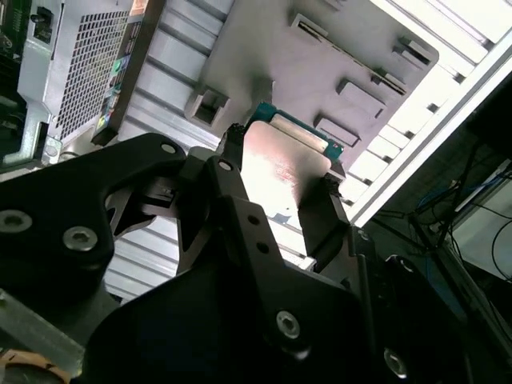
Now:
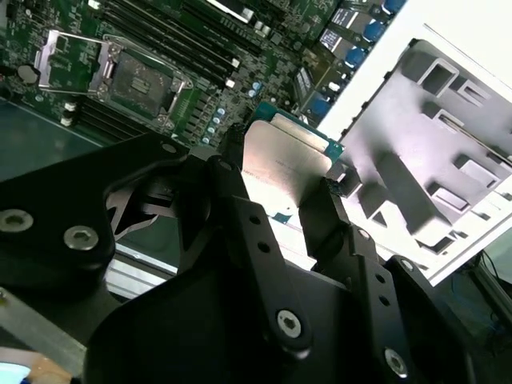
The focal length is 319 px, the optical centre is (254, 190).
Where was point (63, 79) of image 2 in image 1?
out of view
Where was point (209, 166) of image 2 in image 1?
on the gripper
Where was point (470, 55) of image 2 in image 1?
out of view
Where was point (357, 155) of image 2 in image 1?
[226, 81]
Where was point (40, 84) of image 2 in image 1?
out of view
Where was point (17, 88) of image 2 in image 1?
out of view
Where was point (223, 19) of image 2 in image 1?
out of view
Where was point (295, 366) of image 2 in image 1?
on the gripper
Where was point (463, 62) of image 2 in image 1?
out of view
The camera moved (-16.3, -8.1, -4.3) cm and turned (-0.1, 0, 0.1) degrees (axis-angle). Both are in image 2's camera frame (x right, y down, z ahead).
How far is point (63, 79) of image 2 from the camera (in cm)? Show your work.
Same point in image 1: out of view, so can't triangulate
Depth by eye ≈ 35.3 cm
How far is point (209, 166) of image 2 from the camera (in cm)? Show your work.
Same point in image 1: it moves with the camera, so can't triangulate
Depth by eye ≈ 10.8 cm
